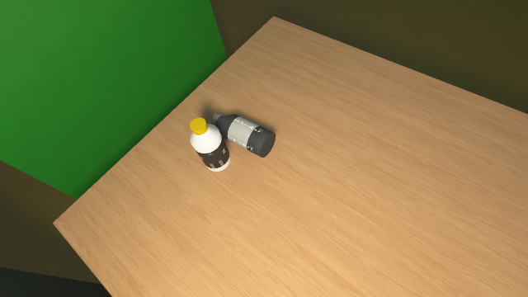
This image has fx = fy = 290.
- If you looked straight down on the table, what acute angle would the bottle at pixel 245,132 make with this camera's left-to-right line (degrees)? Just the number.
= 34
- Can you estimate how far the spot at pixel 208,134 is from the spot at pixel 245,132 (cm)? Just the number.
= 9
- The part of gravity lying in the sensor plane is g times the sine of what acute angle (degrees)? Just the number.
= 31
